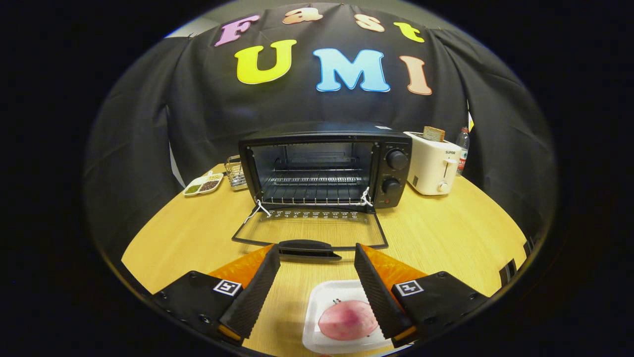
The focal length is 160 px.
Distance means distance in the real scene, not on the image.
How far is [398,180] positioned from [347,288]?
0.782ft

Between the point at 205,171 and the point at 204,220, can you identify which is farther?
the point at 205,171

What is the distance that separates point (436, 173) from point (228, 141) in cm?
86.1

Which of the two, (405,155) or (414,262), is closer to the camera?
(414,262)

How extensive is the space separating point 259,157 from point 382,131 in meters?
0.260

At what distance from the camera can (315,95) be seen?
0.616m

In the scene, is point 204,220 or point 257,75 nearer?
point 204,220

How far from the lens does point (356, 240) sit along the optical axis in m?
0.258

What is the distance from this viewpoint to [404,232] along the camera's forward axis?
0.262m

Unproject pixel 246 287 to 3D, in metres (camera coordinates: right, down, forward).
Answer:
(-0.044, 0.072, 0.065)

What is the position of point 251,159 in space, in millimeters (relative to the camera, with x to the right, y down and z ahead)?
(-131, -46, 276)

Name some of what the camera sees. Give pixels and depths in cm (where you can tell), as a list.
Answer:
- cream pop-up toaster (432, 168): 33.6 cm
- black toaster oven (327, 166)
- small wire basket (237, 172)
- wire rack (312, 191)
- clear plastic bottle (464, 145)
- pale wooden counter (446, 233): 23.5 cm

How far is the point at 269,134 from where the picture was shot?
28.4 cm

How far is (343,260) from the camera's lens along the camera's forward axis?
8.73 inches

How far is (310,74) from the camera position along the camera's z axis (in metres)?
0.560

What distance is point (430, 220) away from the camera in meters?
0.281

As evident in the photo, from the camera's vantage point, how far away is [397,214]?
31.1cm
